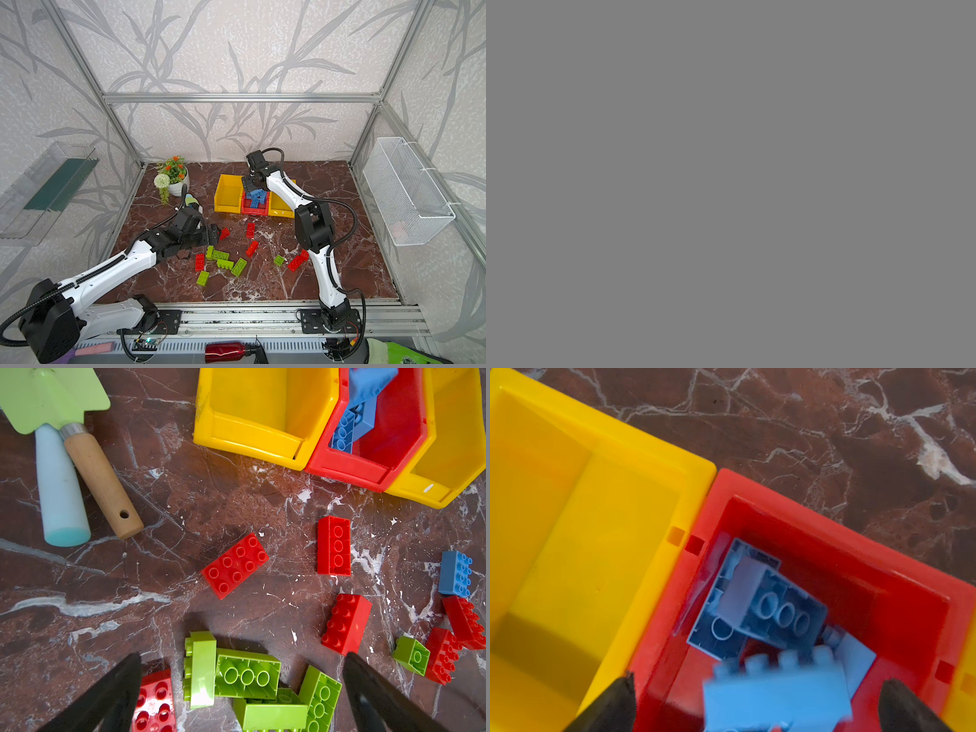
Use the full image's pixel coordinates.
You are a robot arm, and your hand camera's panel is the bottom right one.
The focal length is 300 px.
- To grab the red bin at pixel (907, 618), do I steer left or right?
(A) left (B) right
- (B)
- How much farther forward along the approach axis is the red bin at pixel (907, 618) than the fingertips?
(A) 5.0 cm (B) 1.6 cm (C) 2.8 cm
- (A)
